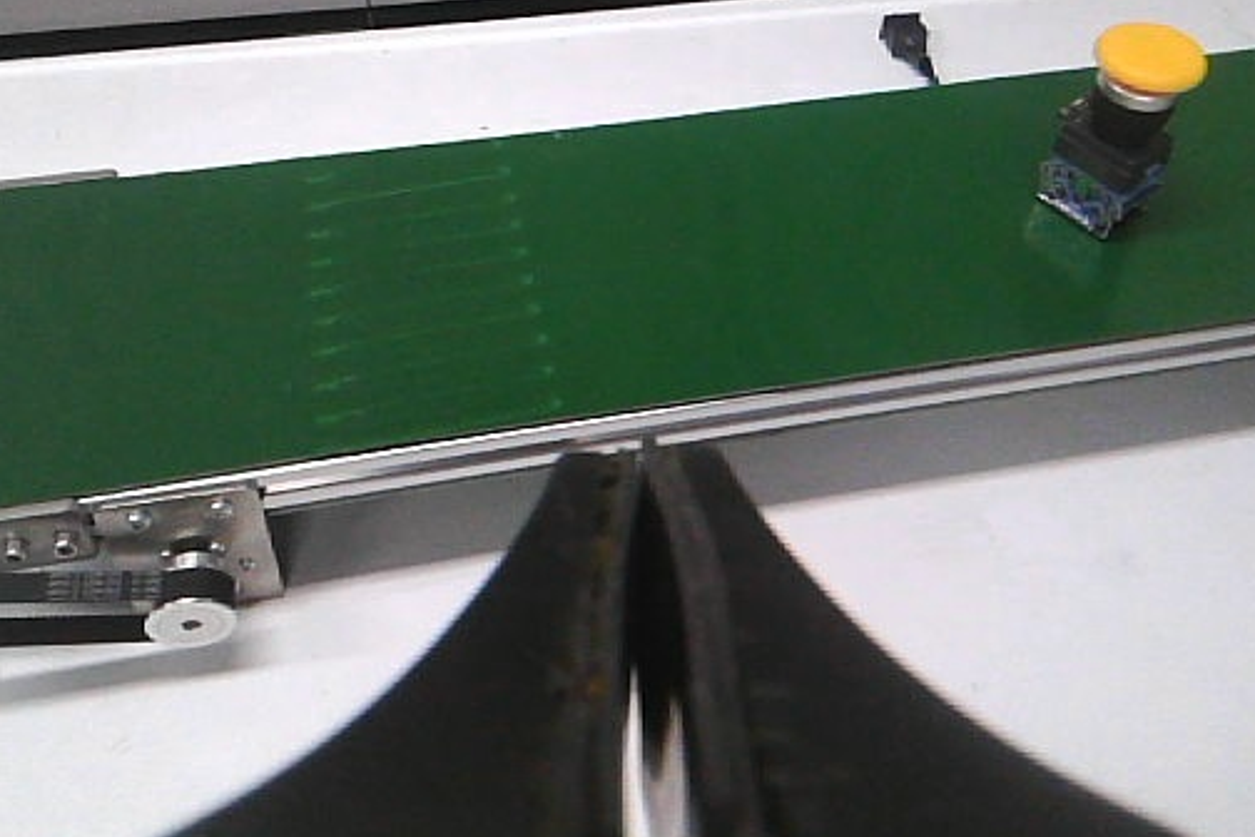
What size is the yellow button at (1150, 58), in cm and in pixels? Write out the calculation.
Physical size ≈ 3.5 cm
Edges: (1096, 58), (1206, 58)
Size in pixels = 1206 - 1096 = 110 px
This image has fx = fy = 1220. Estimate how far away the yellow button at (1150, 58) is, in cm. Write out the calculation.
Distance from the camera = focal length * physical size / size in pixels = 1220 * 3.5 / 110 = 38.8 cm
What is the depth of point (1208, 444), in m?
0.485
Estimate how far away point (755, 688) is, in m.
0.075
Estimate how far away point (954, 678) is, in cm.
41.6
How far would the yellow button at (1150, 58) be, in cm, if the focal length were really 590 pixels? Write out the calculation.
Distance from the camera = focal length * physical size / size in pixels = 590 * 3.5 / 110 = 18.8 cm
